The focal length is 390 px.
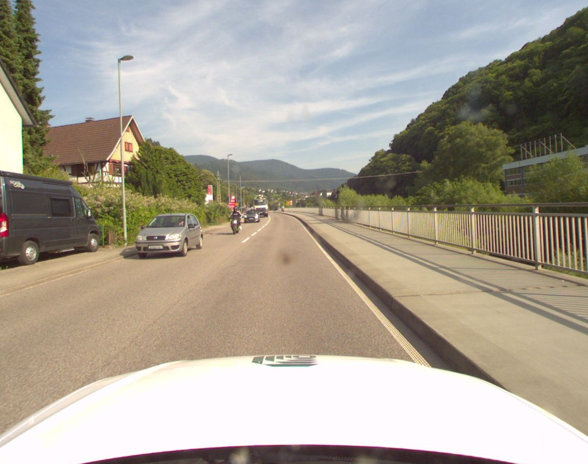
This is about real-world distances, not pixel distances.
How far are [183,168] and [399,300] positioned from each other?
3995 centimetres

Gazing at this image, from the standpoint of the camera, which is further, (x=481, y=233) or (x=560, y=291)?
(x=481, y=233)

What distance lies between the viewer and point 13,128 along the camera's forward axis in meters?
13.6

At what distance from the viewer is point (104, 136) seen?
3819 centimetres

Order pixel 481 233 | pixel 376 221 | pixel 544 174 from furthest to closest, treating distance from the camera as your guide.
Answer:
1. pixel 544 174
2. pixel 376 221
3. pixel 481 233

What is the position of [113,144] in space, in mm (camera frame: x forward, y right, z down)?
(36733, -17449, -8346)

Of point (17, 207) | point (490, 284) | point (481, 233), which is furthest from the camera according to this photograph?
point (17, 207)

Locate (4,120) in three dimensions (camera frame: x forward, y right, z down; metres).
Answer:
(13.07, -10.13, -3.83)

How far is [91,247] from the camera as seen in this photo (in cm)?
1386

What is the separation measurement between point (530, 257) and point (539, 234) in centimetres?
54

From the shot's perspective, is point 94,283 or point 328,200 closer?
point 94,283

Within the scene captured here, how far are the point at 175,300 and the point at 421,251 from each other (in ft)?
21.6

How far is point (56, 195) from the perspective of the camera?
11846 mm

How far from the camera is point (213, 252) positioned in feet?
45.9

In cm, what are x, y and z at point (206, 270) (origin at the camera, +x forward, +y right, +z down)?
(985, -222, 93)

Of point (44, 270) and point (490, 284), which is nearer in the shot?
point (490, 284)

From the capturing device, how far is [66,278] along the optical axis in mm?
9149

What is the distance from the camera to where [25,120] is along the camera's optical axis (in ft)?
46.0

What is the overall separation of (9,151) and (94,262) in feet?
19.2

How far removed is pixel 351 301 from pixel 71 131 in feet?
142

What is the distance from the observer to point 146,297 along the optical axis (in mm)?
6827

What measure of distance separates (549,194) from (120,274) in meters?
45.5

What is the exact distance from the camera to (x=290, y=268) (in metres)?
10.0
